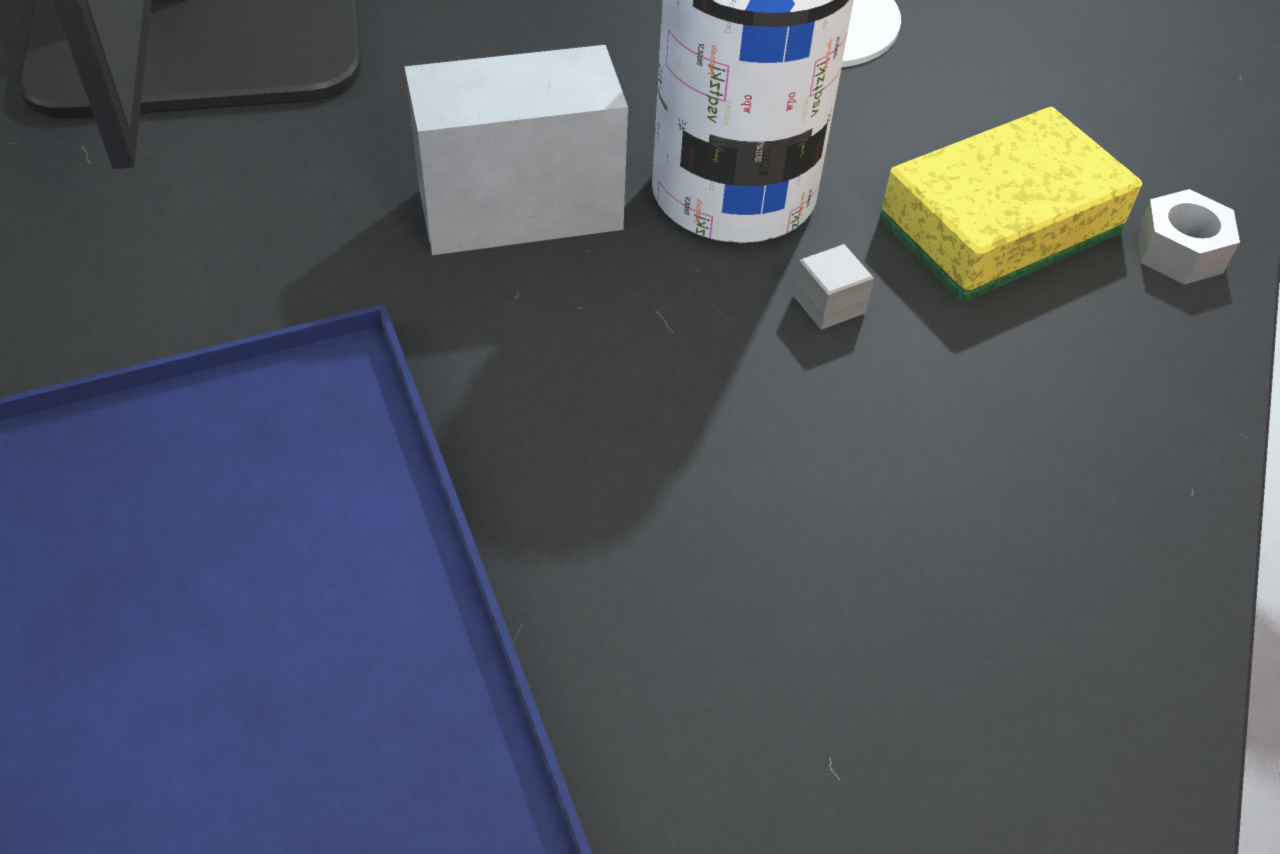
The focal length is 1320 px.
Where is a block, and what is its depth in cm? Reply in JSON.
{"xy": [519, 147], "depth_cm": 57.3}
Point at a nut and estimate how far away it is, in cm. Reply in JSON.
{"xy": [1187, 236], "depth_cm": 60.7}
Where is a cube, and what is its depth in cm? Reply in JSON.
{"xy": [832, 286], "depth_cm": 57.2}
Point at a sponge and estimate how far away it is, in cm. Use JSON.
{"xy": [1007, 202], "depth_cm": 59.8}
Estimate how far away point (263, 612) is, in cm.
48.4
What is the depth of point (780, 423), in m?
0.55
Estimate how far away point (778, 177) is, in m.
0.59
